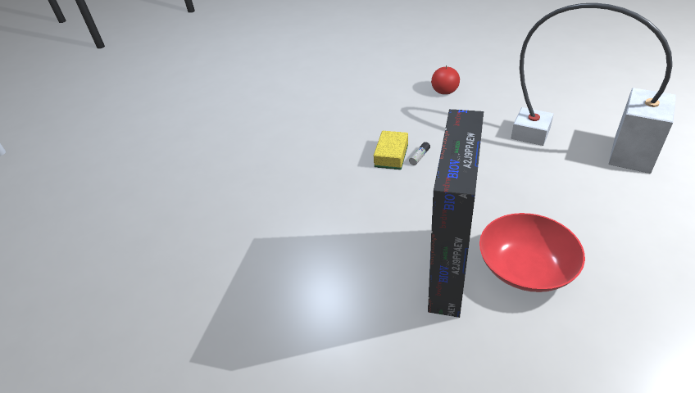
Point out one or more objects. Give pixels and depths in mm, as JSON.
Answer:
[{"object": "bowl", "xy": [532, 252], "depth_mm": 926}, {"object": "sponge", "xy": [391, 150], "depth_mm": 1138}]

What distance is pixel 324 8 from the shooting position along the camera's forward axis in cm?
187.4

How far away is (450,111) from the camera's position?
794 millimetres

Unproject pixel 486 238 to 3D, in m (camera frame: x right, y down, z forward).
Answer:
(0.259, 0.079, 0.919)

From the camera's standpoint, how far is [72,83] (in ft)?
5.23

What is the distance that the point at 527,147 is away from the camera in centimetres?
116.1

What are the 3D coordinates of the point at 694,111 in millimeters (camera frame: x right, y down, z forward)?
(852, -208, 1209)

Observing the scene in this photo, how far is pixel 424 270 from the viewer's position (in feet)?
3.02

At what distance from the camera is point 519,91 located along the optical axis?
4.402ft

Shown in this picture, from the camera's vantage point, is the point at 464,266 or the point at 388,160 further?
the point at 388,160

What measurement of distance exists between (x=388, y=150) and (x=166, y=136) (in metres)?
0.61

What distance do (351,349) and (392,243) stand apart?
0.794ft

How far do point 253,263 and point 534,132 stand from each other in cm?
70.4

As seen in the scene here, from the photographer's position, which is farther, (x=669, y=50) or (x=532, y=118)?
(x=532, y=118)

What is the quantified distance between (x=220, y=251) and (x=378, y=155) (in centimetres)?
41.0

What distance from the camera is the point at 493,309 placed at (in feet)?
2.78

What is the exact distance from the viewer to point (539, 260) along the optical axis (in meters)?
0.91

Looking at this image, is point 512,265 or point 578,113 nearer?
point 512,265
